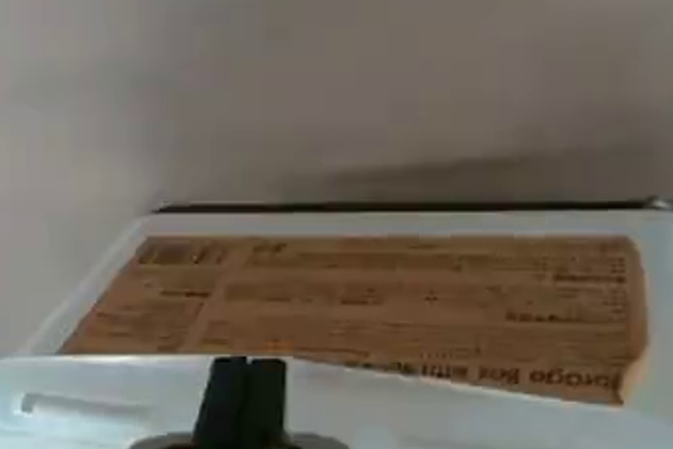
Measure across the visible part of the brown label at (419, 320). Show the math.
Physical size ≈ 15.1 cm
Edges: (83, 320), (644, 320)
Apparent size = 644 - 83 = 561 px
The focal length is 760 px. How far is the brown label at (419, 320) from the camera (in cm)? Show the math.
Distance = focal length * physical size / apparent size = 760 * 15.1 / 561 = 20.5 cm
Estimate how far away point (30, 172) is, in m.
0.30
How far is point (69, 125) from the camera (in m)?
0.28
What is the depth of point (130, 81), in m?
0.26
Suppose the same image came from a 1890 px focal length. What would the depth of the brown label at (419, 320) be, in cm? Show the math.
Distance = focal length * physical size / apparent size = 1890 * 15.1 / 561 = 50.9 cm
